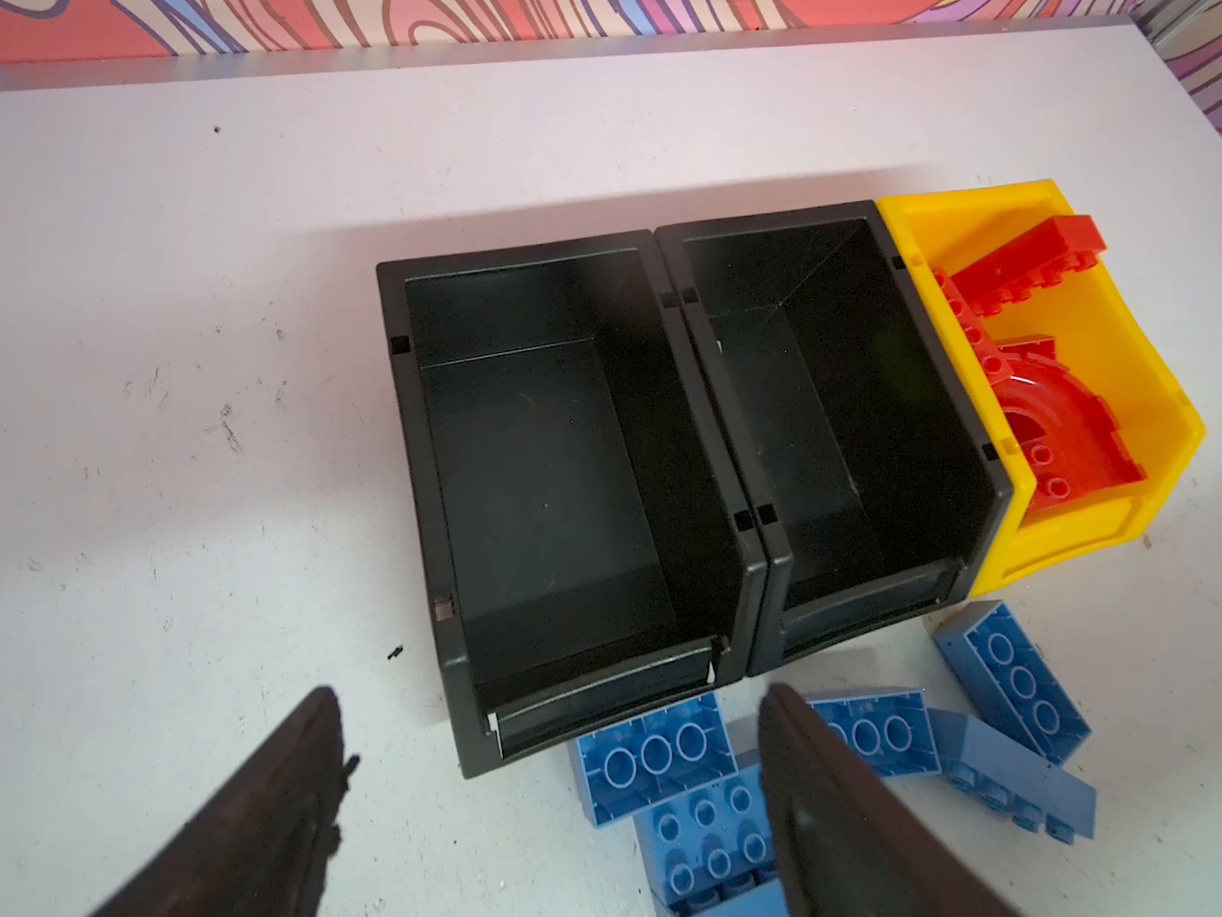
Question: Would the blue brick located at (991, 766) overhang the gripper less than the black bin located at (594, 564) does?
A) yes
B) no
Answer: A)

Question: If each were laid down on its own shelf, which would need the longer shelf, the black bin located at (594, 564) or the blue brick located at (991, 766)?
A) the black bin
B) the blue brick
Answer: A)

